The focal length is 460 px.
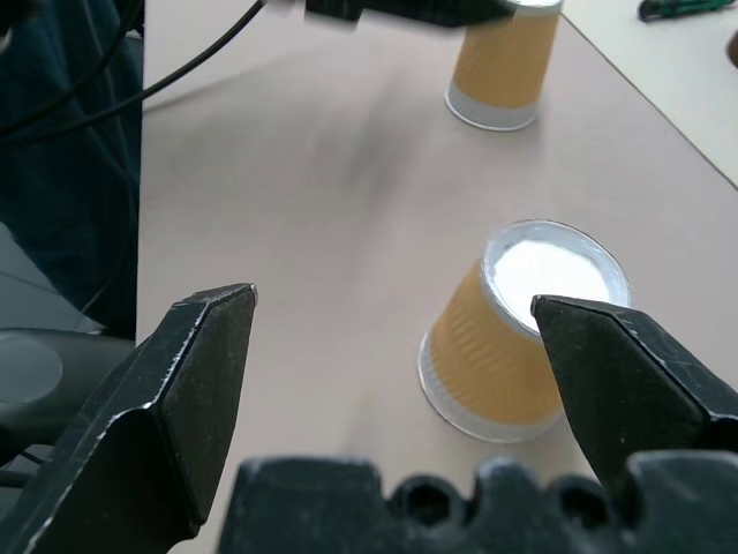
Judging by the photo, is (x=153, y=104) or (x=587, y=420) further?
(x=153, y=104)

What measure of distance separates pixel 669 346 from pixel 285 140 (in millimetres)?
283

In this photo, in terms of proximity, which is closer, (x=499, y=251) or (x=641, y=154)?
(x=499, y=251)

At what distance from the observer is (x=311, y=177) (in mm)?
293

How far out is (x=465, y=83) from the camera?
0.31m

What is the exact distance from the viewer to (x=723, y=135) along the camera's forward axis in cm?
34.6

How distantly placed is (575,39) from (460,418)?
40.0 centimetres

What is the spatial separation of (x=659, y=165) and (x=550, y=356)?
301mm

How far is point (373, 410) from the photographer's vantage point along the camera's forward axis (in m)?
0.21

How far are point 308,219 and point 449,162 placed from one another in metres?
0.11

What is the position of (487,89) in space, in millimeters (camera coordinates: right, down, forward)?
(84, -126, 305)

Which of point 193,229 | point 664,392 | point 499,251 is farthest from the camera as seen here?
point 193,229

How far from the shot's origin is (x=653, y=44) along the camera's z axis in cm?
42.6

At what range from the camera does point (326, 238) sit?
26.3 cm

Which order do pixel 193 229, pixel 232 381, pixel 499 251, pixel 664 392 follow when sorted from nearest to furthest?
1. pixel 664 392
2. pixel 232 381
3. pixel 499 251
4. pixel 193 229

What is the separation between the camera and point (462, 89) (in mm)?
317

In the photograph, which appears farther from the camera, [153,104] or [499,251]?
[153,104]

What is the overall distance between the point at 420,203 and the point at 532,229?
0.388ft

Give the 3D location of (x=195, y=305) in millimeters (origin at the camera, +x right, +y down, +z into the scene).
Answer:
(-28, 5, 76)

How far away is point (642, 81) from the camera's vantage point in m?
0.39

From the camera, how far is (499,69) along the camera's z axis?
29.4 cm

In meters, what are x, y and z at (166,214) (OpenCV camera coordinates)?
(-0.116, -0.037, 0.268)

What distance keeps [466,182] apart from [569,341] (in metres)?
0.23
